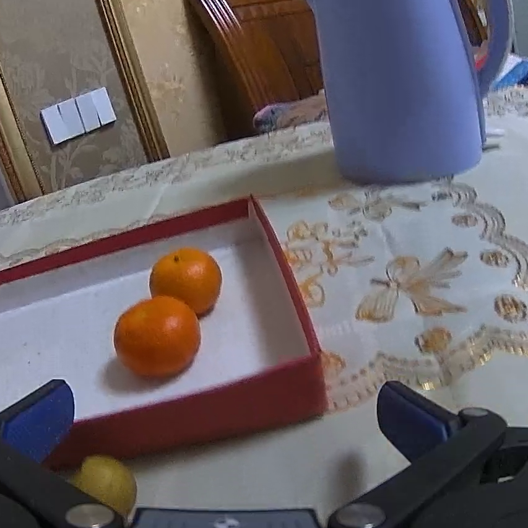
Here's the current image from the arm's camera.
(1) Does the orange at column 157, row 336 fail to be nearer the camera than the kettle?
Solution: no
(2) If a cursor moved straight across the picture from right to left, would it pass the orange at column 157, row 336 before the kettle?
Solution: no
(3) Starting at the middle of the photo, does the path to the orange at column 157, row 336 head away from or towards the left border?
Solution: towards
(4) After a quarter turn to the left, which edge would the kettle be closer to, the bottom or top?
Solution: top
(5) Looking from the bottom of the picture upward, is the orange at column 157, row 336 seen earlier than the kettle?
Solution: yes
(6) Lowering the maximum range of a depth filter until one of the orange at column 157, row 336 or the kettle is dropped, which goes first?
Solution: the kettle
